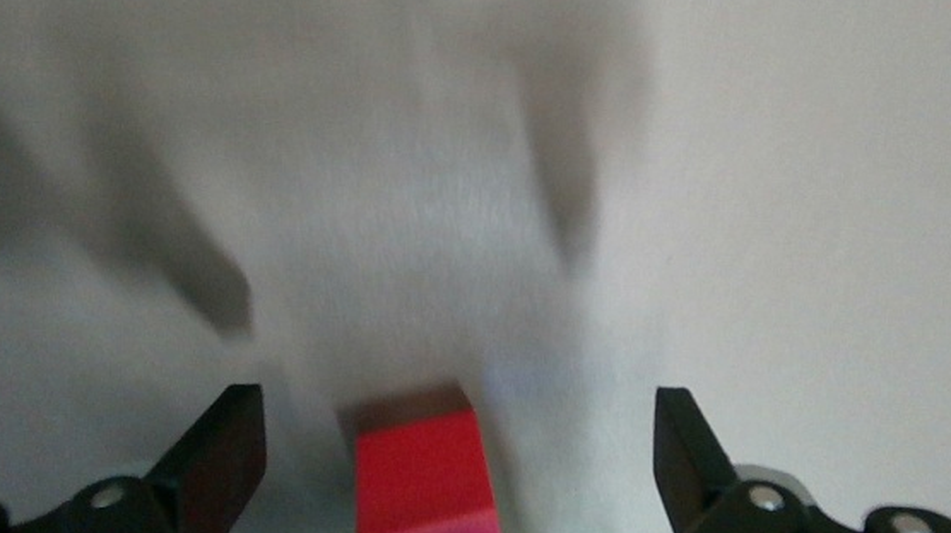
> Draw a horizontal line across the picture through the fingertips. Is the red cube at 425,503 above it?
No.
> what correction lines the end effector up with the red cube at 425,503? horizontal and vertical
Left: 8 millimeters, down: 14 millimeters.
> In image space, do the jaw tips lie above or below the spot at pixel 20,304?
Below.
